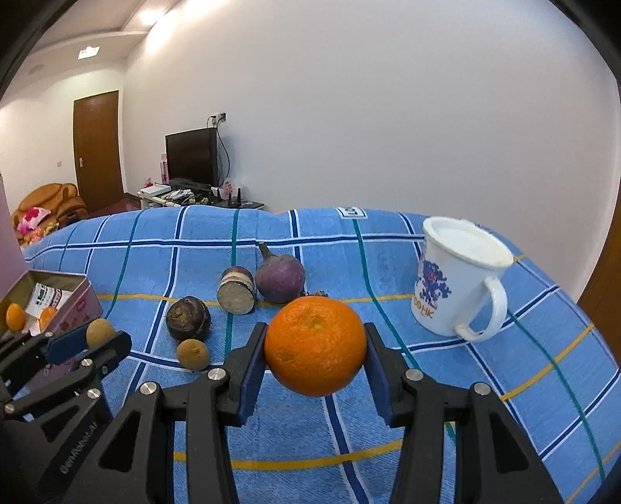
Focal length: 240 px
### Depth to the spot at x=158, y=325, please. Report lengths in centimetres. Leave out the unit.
19.4

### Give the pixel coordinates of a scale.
not in the image

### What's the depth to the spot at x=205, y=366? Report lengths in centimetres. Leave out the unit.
16.4

